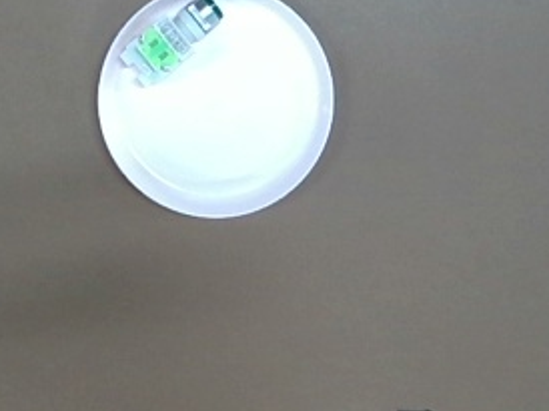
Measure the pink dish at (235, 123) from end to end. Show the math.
True span ~ 18.7 cm
Endpoints: (132, 184), (299, 17)
Apparent span = sqrt((299 - 132)**2 + (184 - 17)**2) = 236 px
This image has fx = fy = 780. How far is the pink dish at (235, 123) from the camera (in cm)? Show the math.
Depth = focal length * true span / apparent span = 780 * 18.7 / 236 = 61.8 cm
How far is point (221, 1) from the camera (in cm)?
60.7
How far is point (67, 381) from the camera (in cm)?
64.8
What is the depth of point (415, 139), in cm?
62.9
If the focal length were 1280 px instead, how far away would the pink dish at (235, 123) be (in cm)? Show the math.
Depth = focal length * true span / apparent span = 1280 * 18.7 / 236 = 101.4 cm
